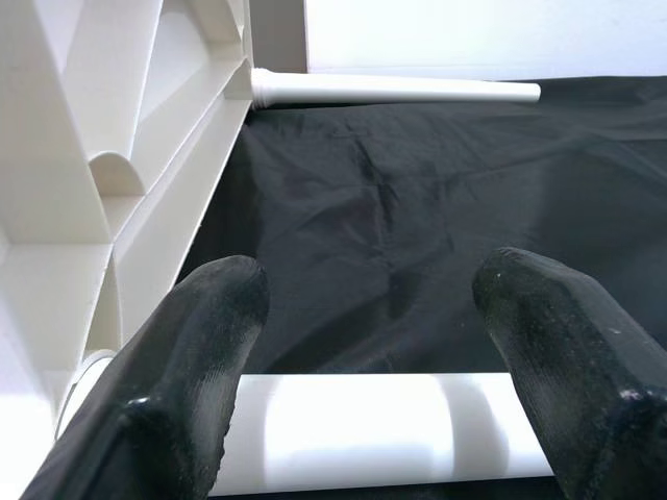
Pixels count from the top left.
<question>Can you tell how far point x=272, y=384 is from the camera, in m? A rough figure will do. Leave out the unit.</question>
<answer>0.13</answer>
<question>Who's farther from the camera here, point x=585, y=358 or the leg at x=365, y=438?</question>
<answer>leg at x=365, y=438</answer>
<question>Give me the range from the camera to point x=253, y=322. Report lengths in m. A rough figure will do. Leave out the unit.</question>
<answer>0.09</answer>
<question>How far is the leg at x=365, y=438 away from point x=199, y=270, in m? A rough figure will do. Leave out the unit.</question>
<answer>0.07</answer>
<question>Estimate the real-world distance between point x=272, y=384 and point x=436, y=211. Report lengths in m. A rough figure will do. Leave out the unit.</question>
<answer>0.21</answer>
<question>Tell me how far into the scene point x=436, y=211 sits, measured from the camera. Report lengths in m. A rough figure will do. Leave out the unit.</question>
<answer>0.31</answer>
